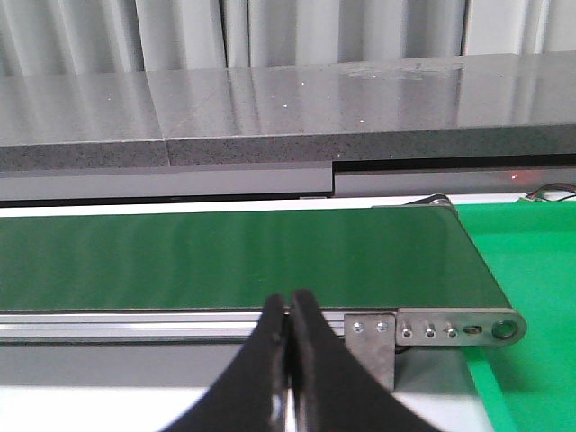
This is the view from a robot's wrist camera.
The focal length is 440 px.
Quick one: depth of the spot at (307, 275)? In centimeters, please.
About 33.4 centimeters.
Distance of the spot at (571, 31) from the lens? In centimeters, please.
About 109.2 centimeters.
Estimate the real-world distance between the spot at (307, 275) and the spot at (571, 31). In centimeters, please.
About 112.8 centimeters.
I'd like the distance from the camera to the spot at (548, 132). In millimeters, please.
About 551 millimeters.
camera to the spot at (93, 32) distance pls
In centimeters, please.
About 119.4 centimeters.
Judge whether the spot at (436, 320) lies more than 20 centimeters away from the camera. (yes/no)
Yes.
